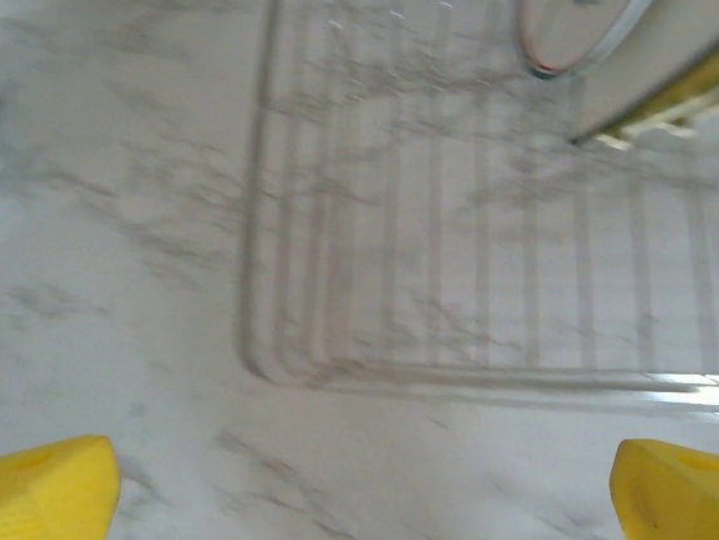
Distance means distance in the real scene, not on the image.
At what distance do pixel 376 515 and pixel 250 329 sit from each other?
0.530 ft

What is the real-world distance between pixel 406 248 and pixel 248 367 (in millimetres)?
149

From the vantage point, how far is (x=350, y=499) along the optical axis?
334 mm

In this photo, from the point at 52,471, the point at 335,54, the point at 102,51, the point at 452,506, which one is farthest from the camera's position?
the point at 102,51

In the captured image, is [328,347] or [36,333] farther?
[36,333]

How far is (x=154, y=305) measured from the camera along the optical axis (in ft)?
1.391

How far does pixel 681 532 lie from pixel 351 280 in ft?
0.988

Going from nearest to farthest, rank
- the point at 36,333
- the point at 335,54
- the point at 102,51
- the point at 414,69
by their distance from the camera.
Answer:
the point at 414,69 < the point at 335,54 < the point at 36,333 < the point at 102,51

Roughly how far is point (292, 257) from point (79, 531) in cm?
31.1

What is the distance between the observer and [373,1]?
0.419 metres

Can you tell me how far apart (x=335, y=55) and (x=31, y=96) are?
359 mm

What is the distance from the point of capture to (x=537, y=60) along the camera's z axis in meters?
0.325

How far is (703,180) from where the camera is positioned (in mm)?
307

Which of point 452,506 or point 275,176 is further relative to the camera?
point 275,176

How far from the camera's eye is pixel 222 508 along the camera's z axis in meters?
0.362

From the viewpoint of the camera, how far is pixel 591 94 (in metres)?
0.295

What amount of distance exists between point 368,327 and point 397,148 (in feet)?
0.452

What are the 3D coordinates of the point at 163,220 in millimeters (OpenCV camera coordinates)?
(-173, -43, 441)

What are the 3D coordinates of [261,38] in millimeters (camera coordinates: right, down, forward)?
(-89, -209, 451)

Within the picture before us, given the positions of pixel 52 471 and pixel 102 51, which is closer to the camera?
pixel 52 471

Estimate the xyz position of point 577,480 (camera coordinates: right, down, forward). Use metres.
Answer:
(0.129, 0.125, 0.293)

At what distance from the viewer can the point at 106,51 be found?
0.518 meters

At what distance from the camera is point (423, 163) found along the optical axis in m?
0.371
